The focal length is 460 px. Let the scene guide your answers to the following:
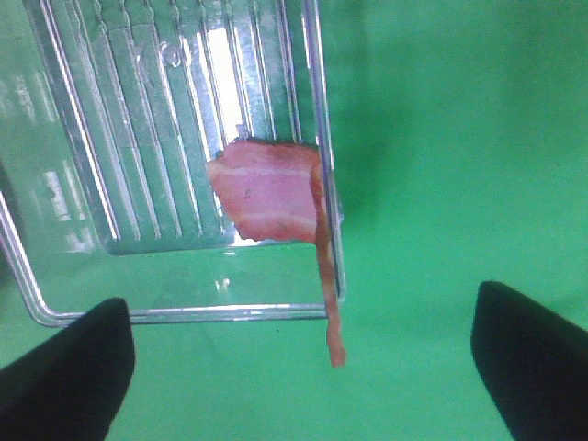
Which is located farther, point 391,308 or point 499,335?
point 391,308

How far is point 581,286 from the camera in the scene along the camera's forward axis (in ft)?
0.711

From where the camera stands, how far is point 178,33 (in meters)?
0.191

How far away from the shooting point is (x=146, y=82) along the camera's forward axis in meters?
0.201

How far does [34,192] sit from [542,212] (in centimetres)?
24.0

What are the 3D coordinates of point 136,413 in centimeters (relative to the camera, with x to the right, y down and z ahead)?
(-9.8, 13.0, 28.8)

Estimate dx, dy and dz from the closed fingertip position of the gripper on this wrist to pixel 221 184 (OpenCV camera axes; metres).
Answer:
(-0.033, -0.040, 0.086)

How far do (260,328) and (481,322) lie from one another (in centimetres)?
15.3

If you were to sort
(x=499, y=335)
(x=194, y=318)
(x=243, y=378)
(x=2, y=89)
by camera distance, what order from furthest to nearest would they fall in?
(x=243, y=378) → (x=2, y=89) → (x=194, y=318) → (x=499, y=335)

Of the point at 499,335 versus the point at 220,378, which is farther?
the point at 220,378

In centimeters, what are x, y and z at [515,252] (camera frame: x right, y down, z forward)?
(10.3, 2.2, 21.4)

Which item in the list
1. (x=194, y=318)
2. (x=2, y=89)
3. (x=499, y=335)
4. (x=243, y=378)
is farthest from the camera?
(x=243, y=378)

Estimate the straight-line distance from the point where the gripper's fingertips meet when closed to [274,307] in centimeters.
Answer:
6.3

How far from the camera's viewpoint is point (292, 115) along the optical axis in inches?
7.80

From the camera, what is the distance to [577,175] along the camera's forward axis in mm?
197

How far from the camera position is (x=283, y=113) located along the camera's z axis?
0.650ft

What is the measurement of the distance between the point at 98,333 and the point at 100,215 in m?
0.140

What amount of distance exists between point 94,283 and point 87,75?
11.1 centimetres

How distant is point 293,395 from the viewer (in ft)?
0.872

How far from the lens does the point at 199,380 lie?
0.270 metres

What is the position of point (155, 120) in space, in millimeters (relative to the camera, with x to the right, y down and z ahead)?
(-62, -37, 207)

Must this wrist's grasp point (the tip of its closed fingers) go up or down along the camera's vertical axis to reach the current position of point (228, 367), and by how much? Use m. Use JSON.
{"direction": "down", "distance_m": 0.062}

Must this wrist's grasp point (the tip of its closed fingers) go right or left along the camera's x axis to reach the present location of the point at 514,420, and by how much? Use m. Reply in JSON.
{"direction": "right", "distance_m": 0.049}

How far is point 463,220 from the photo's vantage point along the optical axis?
0.211 meters

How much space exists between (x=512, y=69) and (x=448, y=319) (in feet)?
0.400

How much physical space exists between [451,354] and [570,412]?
166 mm
